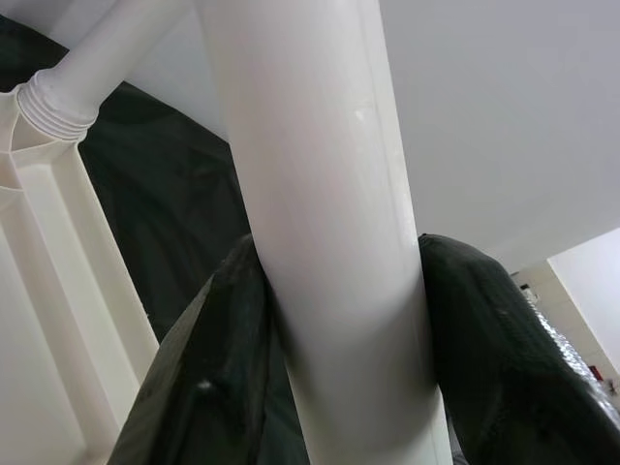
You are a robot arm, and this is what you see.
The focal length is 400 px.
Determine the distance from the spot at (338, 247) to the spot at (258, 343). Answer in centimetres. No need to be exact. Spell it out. two centimetres
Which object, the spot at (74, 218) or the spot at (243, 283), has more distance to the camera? the spot at (74, 218)
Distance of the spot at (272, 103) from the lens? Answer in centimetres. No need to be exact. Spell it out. seven centimetres
